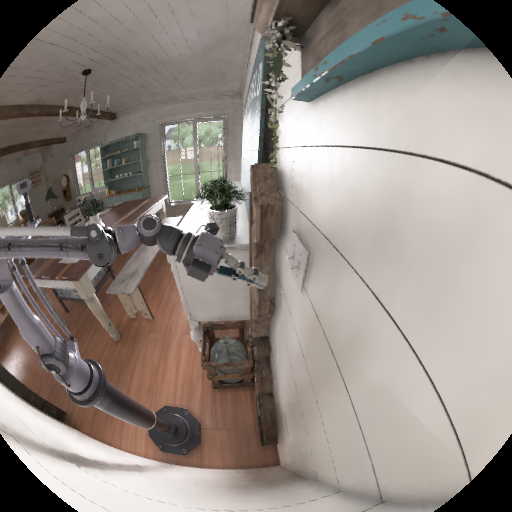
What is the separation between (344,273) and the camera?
0.250 m

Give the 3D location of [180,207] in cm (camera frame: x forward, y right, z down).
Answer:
(386.1, -168.2, -108.1)

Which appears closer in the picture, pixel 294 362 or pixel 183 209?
pixel 294 362

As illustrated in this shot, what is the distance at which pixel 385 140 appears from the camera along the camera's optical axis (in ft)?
0.439

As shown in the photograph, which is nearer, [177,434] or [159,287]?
[177,434]

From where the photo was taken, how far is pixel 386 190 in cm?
15.1

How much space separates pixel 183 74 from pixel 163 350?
3.452 m

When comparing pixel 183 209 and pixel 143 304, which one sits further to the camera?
pixel 183 209

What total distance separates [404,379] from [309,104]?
46.5 centimetres

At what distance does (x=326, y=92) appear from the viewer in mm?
209

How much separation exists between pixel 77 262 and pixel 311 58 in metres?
1.740

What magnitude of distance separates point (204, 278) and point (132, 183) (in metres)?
4.383

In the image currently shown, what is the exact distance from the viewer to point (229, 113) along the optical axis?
2932 mm

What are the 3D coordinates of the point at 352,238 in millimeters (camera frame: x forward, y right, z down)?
(225, 128, -23)

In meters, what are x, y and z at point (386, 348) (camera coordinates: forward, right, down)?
(0.151, 0.140, 0.099)

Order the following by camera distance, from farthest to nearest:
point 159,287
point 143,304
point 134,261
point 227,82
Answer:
point 227,82 → point 159,287 → point 134,261 → point 143,304

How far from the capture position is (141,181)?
3382mm

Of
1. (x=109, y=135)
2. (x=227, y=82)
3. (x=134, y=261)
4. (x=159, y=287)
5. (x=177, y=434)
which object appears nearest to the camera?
(x=177, y=434)

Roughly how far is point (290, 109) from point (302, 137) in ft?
0.468

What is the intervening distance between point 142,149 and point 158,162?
0.474 metres

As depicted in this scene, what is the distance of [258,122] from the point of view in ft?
2.073

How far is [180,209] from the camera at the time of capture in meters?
3.885

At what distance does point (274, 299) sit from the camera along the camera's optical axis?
72.5 centimetres
